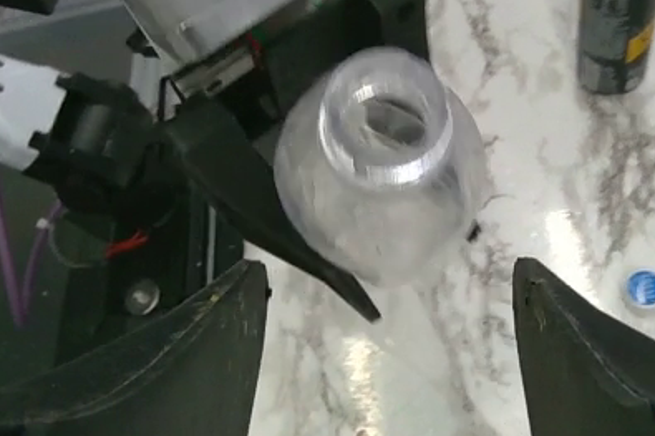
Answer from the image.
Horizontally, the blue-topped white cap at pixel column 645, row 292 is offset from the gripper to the right.
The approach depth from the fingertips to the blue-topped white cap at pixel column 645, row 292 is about 6.0 inches.
